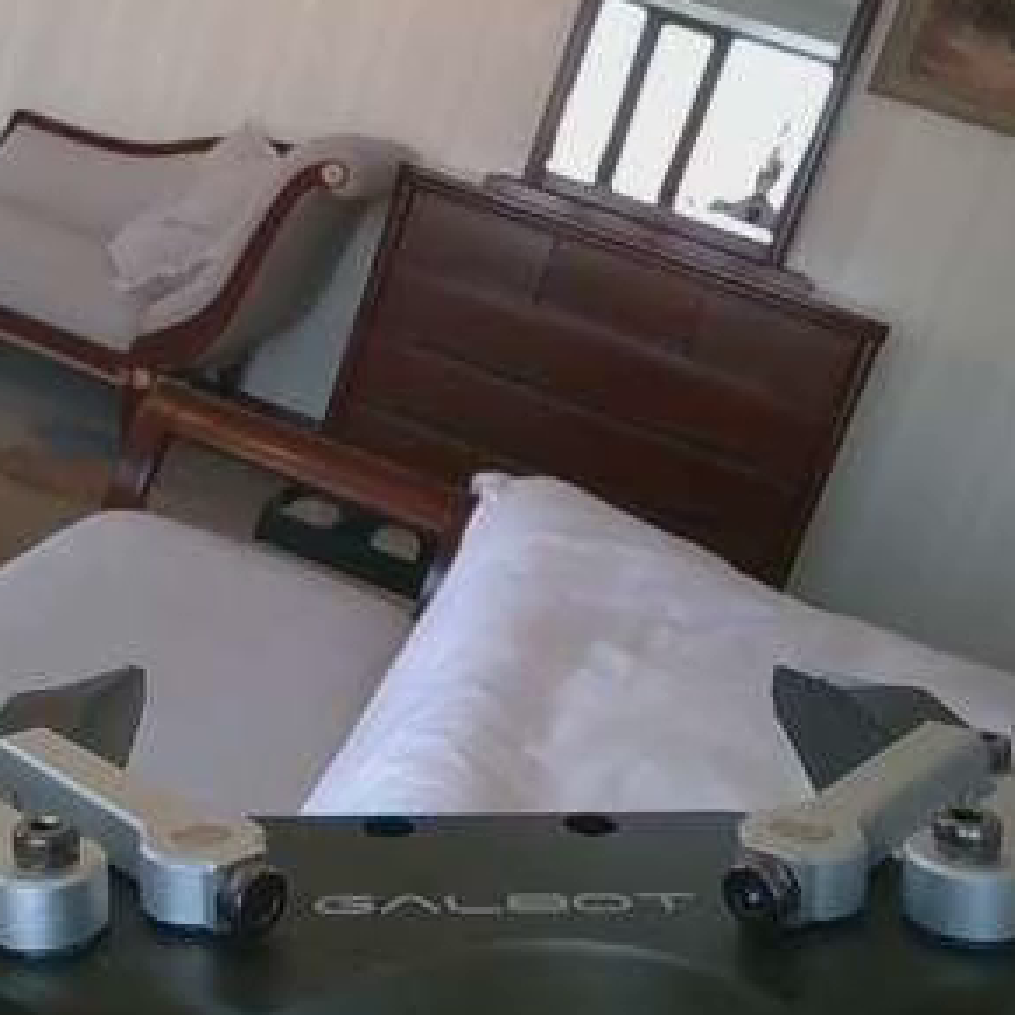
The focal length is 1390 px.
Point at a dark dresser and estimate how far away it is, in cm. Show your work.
Location: (540, 334)
Opposite edges: (370, 293), (838, 449)
Size in the image = sqrt((838 - 370)**2 + (449 - 293)**2) = 493 px
Actual size ~ 113.0 cm
Distance from the camera = focal length * actual size / size in the image = 1390 * 113.0 / 493 = 318.6 cm
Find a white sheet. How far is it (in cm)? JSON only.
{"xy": [586, 659], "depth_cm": 127.8}
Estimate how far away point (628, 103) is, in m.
3.519
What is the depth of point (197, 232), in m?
3.268
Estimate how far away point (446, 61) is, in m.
3.634
